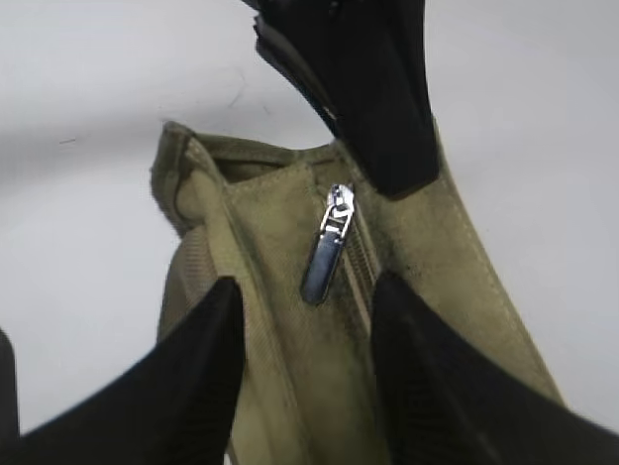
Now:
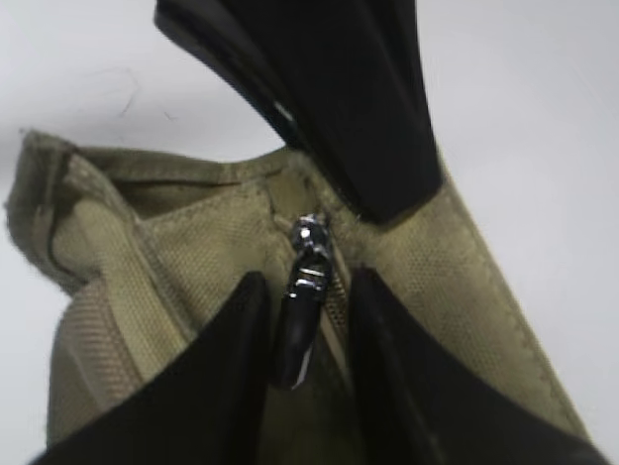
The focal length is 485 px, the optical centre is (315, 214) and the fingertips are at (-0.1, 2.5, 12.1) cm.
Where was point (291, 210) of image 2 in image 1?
[330, 182]
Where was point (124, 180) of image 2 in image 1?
[222, 158]
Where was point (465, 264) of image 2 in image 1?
[454, 230]
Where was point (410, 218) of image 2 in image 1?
[414, 193]
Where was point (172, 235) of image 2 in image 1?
[247, 195]
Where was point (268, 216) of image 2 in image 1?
[313, 185]
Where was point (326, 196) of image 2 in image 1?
[354, 172]
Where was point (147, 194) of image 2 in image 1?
[238, 169]
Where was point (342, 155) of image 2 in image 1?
[363, 145]
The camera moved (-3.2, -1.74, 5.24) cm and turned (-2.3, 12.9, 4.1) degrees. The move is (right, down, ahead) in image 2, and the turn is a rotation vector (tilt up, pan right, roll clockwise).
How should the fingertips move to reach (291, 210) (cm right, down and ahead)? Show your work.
Same point in image 1: (330, 182)
Lens distortion: small
Corrected for the turn = (330, 182) rotated by (2.3, -12.9, -4.1) degrees = (216, 164)
Disparity in x = 216 - 291 = -75 px
Pixels from centre = 216 - 315 = -99 px
Depth = (focal length * move right - pixels from centre * move ahead) / disparity = (485 * (-3.2) - (-99) * 5.24) / (-75) = (-1552 - (-518.76)) / (-75) = -1033.24 / (-75) = 13.8 cm
Right of the camera = (x - centre x) * depth / focal length = (291 - 315) * 13.8 / 485 = -0.7 cm
Down from the camera = (y - centre y) * depth / focal length = (210 - 214) * 13.8 / 485 = -0.1 cm
Offset = (right, down, depth) - fingertips = (-0.7, -0.1, 13.8) - (-0.1, 2.5, 12.1) = (-0.6, -2.6, 1.7) cm
Would the fingertips close on that exact spot? no
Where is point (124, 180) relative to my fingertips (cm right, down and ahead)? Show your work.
Same point in image 1: (222, 158)
Lens distortion: small
Corrected for the turn = (222, 158) rotated by (2.3, -12.9, -4.1) degrees = (96, 145)
Disparity in y = 145 - 180 = -35 px
Pixels from centre = 145 - 214 = -69 px
Depth = (focal length * move down - pixels from centre * move ahead) / disparity = (485 * (-1.74) - (-69) * 5.24) / (-35) = (-843.9 - (-361.56)) / (-35) = -482.34 / (-35) = 13.8 cm
Right of the camera = (x - centre x) * depth / focal length = (124 - 315) * 13.8 / 485 = -5.4 cm
Down from the camera = (y - centre y) * depth / focal length = (180 - 214) * 13.8 / 485 = -1.0 cm
Offset = (right, down, depth) - fingertips = (-5.4, -1.0, 13.8) - (-0.1, 2.5, 12.1) = (-5.3, -3.5, 1.7) cm
Would the fingertips close on that exact spot? no
